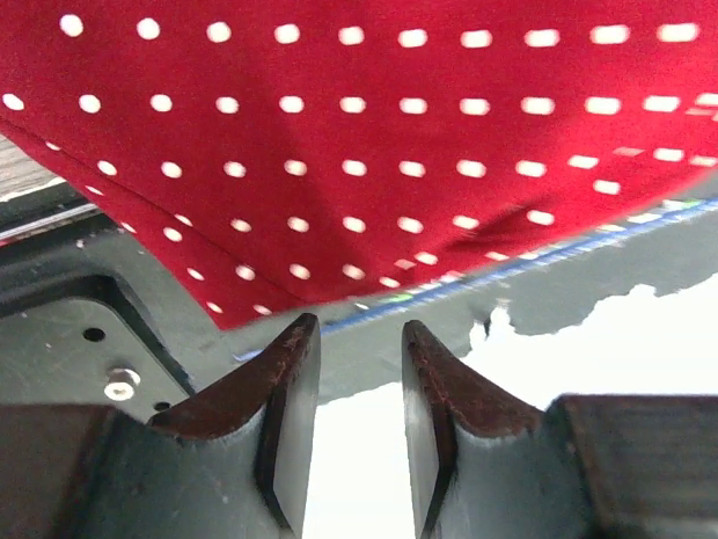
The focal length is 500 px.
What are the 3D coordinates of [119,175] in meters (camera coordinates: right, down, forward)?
(-0.056, -0.022, 0.117)

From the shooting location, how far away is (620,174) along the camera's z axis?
126mm

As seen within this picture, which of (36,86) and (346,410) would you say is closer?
(36,86)

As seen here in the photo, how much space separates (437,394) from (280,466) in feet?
0.10

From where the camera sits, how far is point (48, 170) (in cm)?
12.5

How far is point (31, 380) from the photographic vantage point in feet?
0.51

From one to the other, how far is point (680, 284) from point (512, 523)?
0.624ft

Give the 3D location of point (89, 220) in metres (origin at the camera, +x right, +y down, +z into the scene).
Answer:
(-0.075, -0.013, 0.139)

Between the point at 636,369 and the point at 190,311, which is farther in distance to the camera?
the point at 636,369

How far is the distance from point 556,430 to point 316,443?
19.4cm

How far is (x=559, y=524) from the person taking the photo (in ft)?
0.12

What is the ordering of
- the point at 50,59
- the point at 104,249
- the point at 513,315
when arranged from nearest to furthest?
the point at 50,59 < the point at 104,249 < the point at 513,315

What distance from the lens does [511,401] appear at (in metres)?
0.08

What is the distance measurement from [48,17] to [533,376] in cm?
20.7

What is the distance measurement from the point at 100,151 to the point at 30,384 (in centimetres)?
8.9

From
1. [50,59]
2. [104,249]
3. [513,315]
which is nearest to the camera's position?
[50,59]

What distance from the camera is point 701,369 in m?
0.25

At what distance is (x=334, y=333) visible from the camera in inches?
6.93

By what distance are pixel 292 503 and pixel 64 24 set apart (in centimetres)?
10.4

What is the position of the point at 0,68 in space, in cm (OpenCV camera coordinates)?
(-7.2, -4.0, 10.1)

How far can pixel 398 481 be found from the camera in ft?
0.84

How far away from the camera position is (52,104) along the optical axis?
4.15 inches

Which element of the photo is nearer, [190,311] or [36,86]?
[36,86]
